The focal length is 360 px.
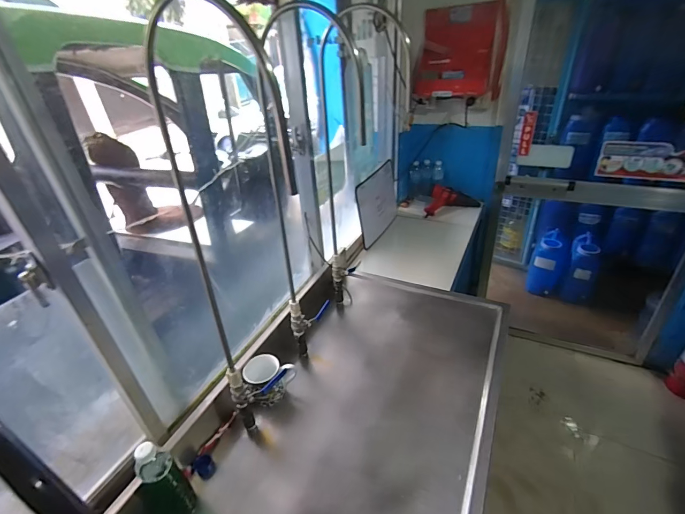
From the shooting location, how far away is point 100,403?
71.7cm

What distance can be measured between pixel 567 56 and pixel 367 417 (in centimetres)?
222.4

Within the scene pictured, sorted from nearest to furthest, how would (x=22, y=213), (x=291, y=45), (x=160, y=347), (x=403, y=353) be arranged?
(x=22, y=213)
(x=160, y=347)
(x=291, y=45)
(x=403, y=353)

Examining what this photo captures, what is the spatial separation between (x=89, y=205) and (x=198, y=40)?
1.47 meters

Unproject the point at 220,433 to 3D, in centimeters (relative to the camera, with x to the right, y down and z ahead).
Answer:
(-29.0, 42.1, 85.4)

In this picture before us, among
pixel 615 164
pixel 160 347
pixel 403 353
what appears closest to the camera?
pixel 160 347

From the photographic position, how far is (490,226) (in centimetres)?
184.5

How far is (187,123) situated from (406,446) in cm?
155.0

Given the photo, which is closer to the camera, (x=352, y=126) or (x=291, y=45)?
(x=291, y=45)

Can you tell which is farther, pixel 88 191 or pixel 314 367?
pixel 314 367

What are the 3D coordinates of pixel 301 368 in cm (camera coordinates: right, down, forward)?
(-12.0, 32.1, 103.8)

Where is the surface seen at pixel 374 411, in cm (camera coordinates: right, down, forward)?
(7.8, 37.9, 88.2)

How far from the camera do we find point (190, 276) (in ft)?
2.70

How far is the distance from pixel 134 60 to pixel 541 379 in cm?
285.9

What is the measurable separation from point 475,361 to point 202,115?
1533mm

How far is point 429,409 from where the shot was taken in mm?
874

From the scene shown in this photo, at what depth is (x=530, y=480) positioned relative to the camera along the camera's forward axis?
1.58m

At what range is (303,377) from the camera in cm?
102.8

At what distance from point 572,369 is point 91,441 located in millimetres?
1973

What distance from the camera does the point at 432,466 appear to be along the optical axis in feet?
2.55

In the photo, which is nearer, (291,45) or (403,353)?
(291,45)

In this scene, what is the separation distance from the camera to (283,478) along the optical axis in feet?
2.55

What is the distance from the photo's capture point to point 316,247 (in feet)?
4.07
